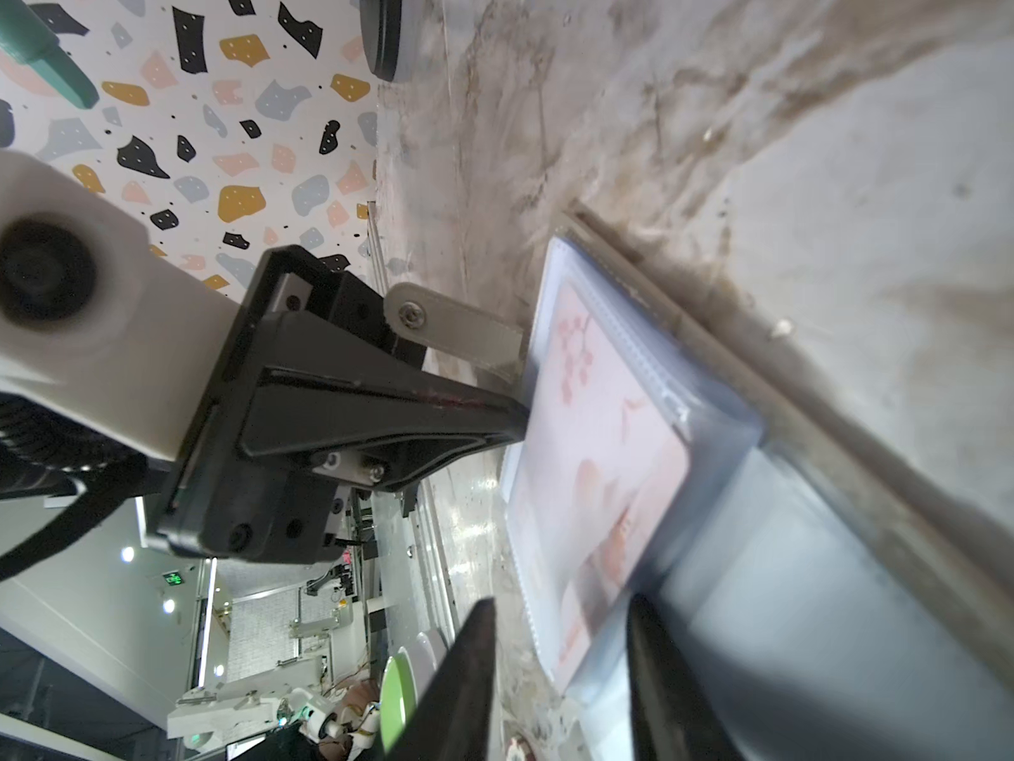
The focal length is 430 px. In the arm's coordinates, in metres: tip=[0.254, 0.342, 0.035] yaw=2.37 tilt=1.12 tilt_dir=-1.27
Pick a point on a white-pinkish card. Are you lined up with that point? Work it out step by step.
White-pinkish card: pixel (601, 471)
Going straight down, the gripper lands at: (578, 617)
Error right in the image ≈ 0.010 m
Error up in the image ≈ 0.032 m
Image right, in the arm's axes = (cos(yaw), sin(yaw)) = (cos(2.37), sin(2.37)) = (-0.717, 0.697)
Image up, in the arm's axes = (-sin(yaw), cos(yaw)) = (-0.697, -0.717)
Move = error right × image right + error up × image up = 0.010 × (-0.717, 0.697) + 0.032 × (-0.697, -0.717) = (-0.029, -0.016) m
Target = tip + move = (0.254, 0.342) + (-0.029, -0.016) = (0.225, 0.326) m
Length of the move = √((-0.029)² + (-0.016)²) = 0.033 m
Lined up (within 0.02 m)? 0.033 ≥ 0.02, so no
